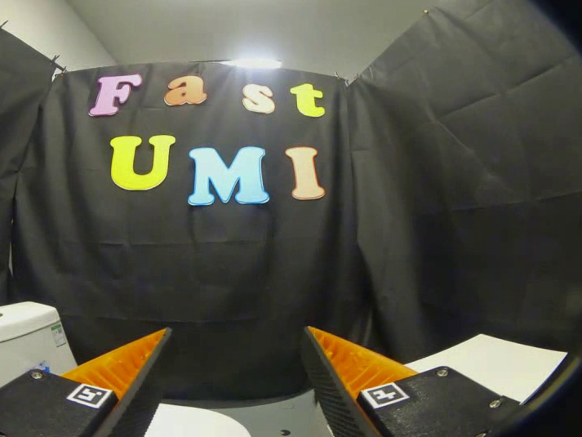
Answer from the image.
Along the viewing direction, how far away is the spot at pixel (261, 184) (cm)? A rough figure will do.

Approx. 120 cm.

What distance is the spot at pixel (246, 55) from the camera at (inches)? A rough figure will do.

Approx. 105 in.

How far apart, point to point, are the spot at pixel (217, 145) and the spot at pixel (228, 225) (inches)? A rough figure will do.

Approx. 18 in.

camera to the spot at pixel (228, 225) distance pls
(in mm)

Approx. 1108 mm.

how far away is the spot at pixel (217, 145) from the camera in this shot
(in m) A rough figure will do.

Approx. 1.20 m.

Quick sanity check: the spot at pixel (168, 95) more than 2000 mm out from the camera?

Nope.

